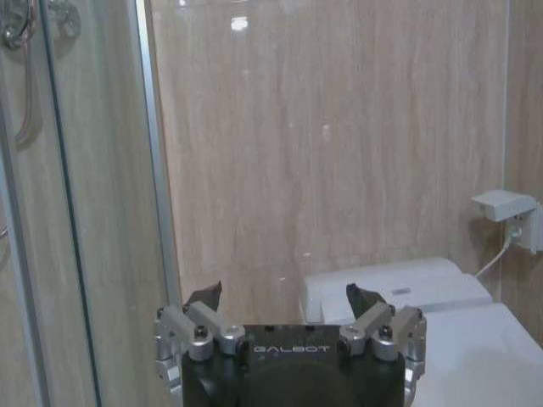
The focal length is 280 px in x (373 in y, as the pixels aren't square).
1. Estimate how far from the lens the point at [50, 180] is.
Looks like 31.6 in.
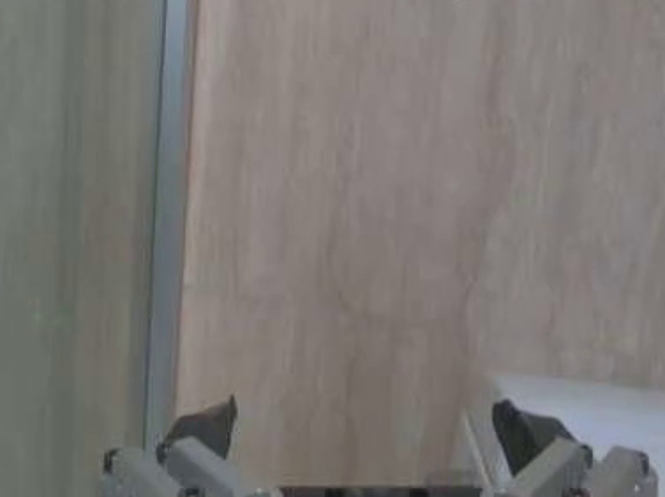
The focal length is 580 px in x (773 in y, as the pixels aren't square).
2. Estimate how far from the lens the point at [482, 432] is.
Looks like 25.9 in.
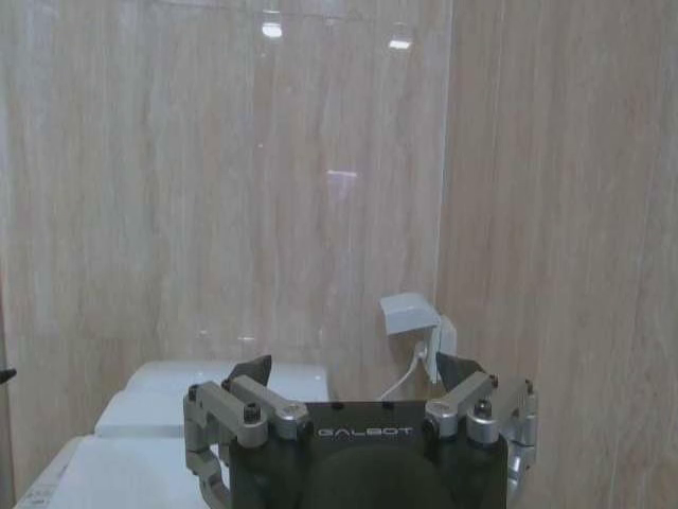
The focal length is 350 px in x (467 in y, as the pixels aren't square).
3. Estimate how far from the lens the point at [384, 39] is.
Looks like 33.0 in.
